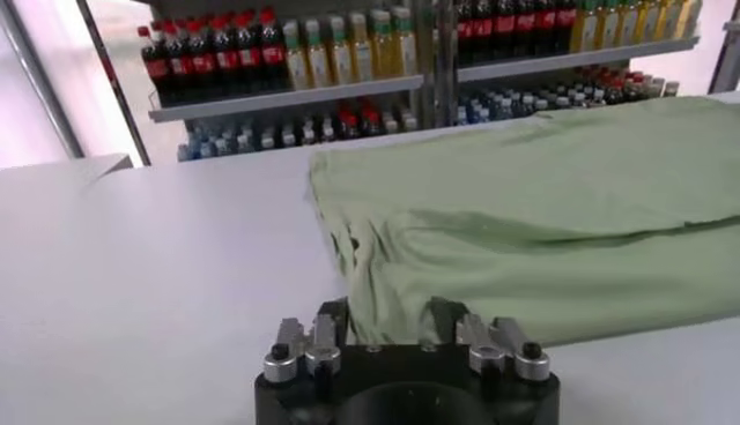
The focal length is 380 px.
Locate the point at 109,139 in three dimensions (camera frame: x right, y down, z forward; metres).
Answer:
(-1.333, -0.406, 1.931)

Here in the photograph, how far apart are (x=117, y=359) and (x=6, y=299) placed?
14.2 centimetres

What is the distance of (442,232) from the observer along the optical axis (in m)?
0.31

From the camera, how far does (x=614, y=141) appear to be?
1.442ft

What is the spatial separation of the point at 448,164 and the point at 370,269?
8.05 inches

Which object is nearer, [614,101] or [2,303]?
[2,303]

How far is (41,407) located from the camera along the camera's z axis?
207 millimetres

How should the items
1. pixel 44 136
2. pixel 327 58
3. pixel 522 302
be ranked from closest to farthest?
1. pixel 522 302
2. pixel 327 58
3. pixel 44 136

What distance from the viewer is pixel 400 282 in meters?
0.26

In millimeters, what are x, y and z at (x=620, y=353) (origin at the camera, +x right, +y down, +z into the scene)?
(135, 73, 204)

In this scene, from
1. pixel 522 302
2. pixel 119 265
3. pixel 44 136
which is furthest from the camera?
pixel 44 136

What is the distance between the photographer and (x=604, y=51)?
126.7cm

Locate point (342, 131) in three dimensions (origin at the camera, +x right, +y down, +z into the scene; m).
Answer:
(-0.096, -0.309, 1.348)

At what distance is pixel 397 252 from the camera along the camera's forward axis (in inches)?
11.52

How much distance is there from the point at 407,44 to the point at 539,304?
114.9 centimetres

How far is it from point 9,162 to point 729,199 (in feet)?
8.46

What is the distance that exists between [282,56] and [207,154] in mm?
419

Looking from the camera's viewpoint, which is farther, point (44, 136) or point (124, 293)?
point (44, 136)

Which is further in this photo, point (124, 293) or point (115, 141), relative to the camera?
point (115, 141)

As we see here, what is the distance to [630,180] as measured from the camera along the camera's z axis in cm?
35.7

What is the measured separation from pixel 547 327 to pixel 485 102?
1.38m

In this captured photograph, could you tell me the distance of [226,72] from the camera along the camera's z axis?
1.19 meters

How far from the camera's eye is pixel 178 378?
0.21 meters
